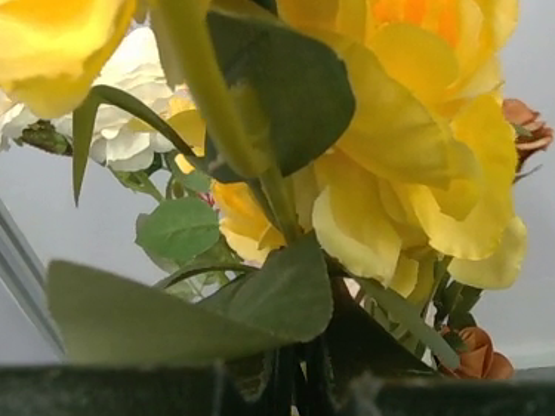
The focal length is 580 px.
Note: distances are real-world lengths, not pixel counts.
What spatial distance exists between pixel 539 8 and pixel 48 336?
618 mm

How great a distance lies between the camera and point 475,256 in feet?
0.35

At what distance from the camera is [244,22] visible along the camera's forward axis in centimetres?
8.5

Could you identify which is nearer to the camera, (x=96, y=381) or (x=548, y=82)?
(x=96, y=381)

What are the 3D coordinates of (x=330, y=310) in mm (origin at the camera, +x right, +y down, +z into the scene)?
(10, 18, 104)

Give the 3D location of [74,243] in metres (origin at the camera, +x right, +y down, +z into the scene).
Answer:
(-0.219, 0.038, 0.642)

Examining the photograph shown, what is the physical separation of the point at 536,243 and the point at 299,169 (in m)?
0.56

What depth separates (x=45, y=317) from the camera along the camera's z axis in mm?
673

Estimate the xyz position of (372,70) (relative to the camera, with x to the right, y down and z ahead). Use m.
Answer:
(0.015, -0.022, 0.092)

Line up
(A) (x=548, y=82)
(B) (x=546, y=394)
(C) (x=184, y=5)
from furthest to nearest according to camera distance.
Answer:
(A) (x=548, y=82) → (C) (x=184, y=5) → (B) (x=546, y=394)

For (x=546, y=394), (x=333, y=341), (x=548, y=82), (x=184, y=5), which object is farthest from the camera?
(x=548, y=82)

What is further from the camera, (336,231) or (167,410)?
(336,231)

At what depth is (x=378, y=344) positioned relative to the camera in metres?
0.09

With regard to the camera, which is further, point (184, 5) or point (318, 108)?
point (318, 108)

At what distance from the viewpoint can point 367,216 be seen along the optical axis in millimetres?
109

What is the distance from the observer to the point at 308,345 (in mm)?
92

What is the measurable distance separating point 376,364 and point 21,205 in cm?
60.1

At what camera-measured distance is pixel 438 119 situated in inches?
3.80

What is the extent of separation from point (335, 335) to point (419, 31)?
0.05 metres

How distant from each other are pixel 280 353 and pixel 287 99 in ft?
0.13

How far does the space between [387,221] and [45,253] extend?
2.002 feet

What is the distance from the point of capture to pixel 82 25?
0.08 meters

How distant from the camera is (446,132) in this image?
0.10 m
